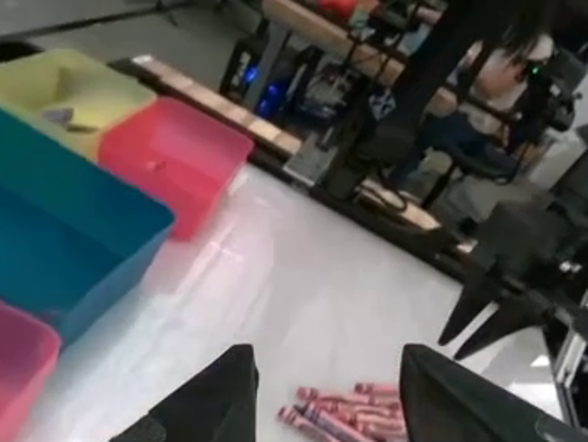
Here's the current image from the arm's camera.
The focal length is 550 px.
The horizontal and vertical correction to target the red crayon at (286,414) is 0 centimetres left and 20 centimetres down.
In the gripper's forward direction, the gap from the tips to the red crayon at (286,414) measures 28 centimetres.
